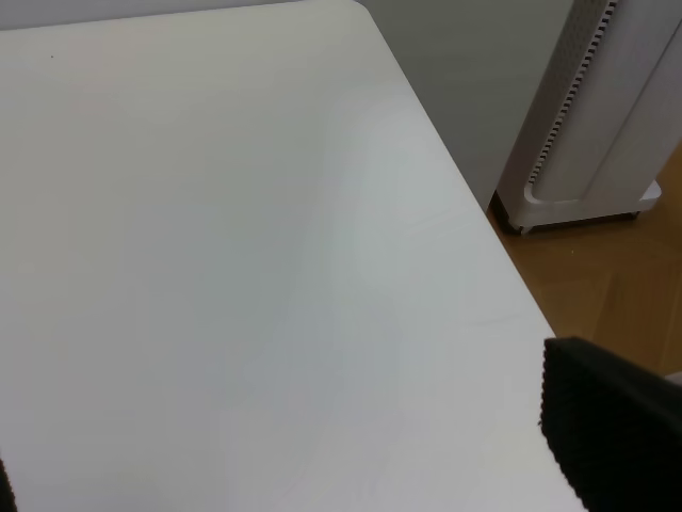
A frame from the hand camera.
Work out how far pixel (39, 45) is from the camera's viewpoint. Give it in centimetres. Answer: 54.6 cm
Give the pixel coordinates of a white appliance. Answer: (617, 116)
